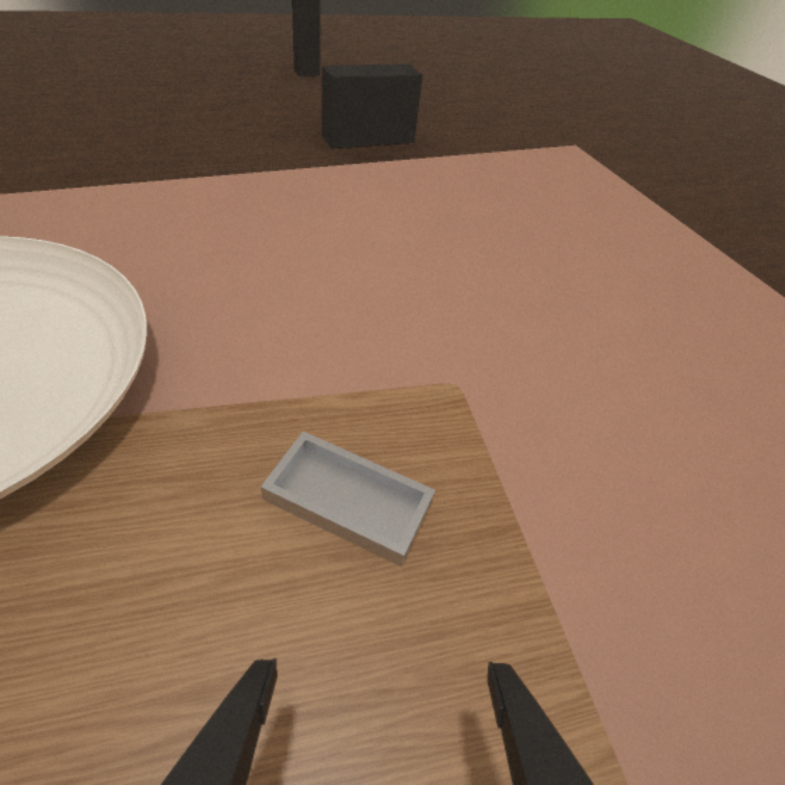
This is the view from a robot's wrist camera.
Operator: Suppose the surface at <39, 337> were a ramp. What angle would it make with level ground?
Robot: About 0°
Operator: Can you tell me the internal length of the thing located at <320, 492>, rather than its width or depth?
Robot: About 3 inches
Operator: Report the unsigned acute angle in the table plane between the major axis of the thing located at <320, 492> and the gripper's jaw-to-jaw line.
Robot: About 24°
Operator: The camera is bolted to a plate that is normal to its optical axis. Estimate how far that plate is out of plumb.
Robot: About 47°
